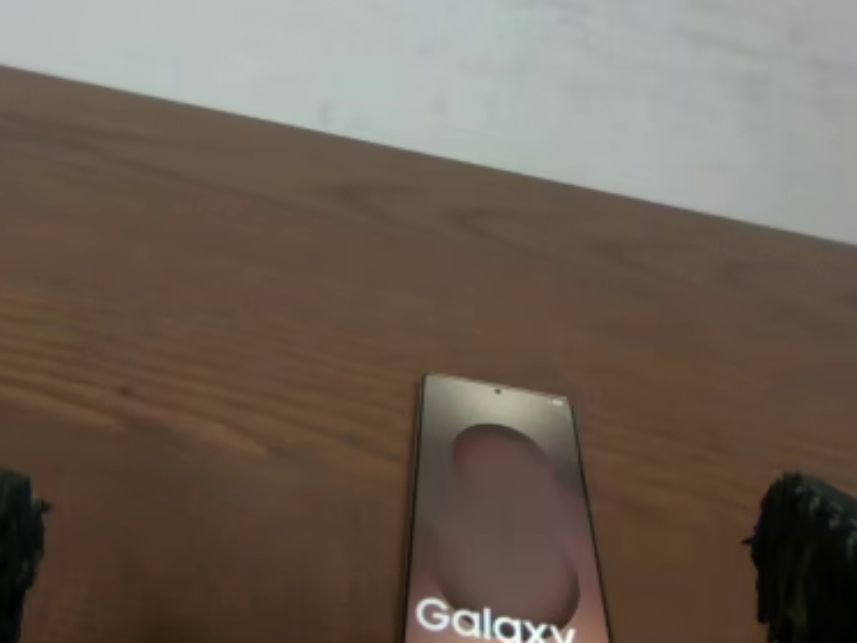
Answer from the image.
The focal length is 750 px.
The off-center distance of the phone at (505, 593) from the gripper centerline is 1.4 inches to the right.
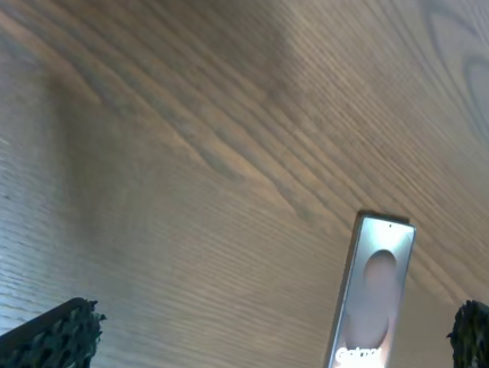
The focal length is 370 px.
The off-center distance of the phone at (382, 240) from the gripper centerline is 3.8 inches to the right.
